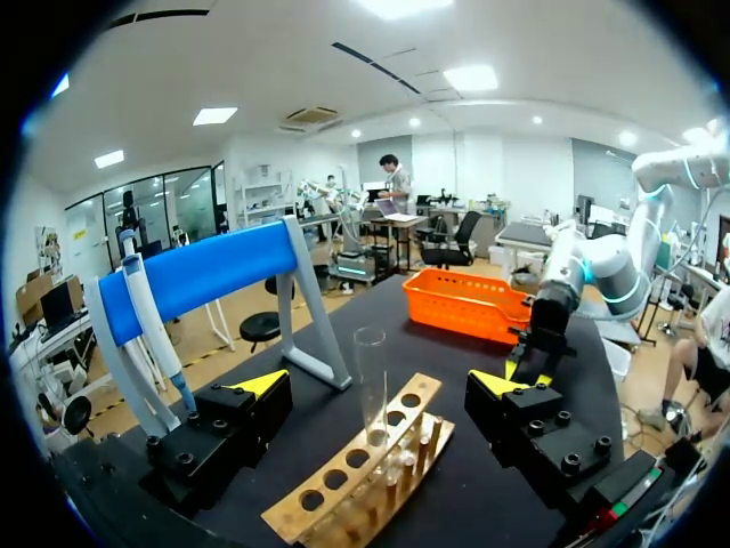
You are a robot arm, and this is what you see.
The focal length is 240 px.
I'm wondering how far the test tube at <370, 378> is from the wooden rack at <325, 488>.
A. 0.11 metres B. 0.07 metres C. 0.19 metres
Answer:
A
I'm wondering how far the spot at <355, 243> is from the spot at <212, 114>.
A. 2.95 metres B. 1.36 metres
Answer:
A
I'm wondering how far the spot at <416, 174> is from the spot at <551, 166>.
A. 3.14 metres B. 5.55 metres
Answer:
A
